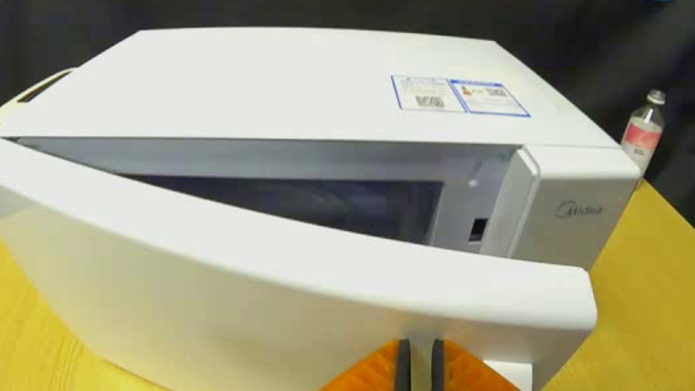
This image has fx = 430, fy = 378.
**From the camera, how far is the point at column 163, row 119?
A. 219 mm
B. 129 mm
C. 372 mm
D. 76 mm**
A

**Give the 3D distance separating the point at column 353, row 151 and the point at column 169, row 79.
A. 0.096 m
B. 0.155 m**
B

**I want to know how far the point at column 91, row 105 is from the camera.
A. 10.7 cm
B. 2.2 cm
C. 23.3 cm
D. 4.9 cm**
C

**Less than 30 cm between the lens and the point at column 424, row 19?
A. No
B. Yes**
A

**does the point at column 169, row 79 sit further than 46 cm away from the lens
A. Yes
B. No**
B

